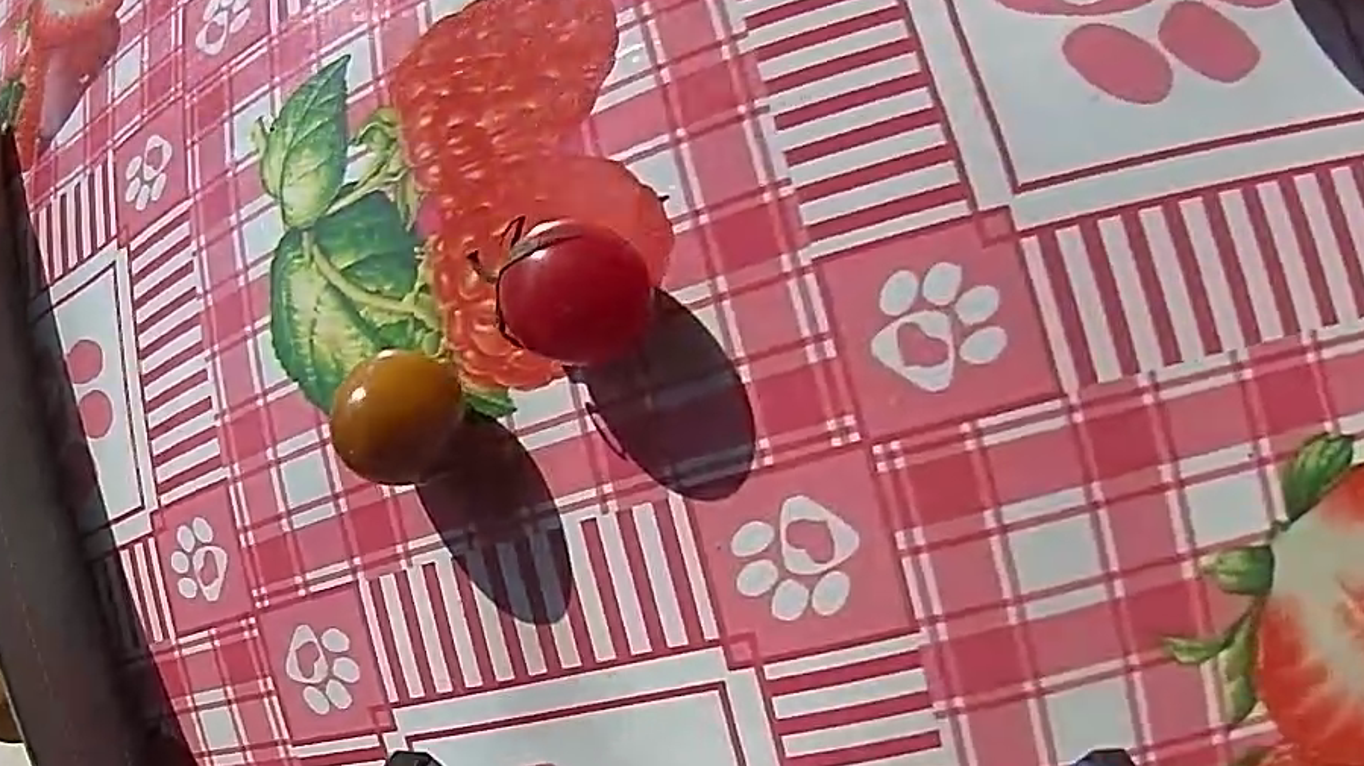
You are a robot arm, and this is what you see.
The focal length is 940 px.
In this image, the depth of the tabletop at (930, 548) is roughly 0.13 meters.
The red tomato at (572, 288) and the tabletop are 0.06 meters apart.
